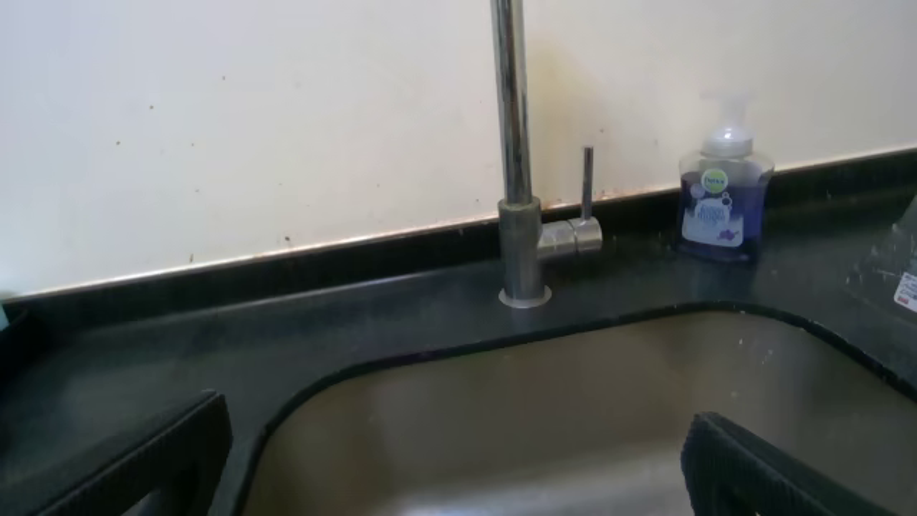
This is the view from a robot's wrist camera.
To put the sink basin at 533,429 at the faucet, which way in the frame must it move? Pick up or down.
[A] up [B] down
A

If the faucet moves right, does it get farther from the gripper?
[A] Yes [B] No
A

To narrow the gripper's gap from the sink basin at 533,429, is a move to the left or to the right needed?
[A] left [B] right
B

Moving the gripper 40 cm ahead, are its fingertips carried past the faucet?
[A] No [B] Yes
B

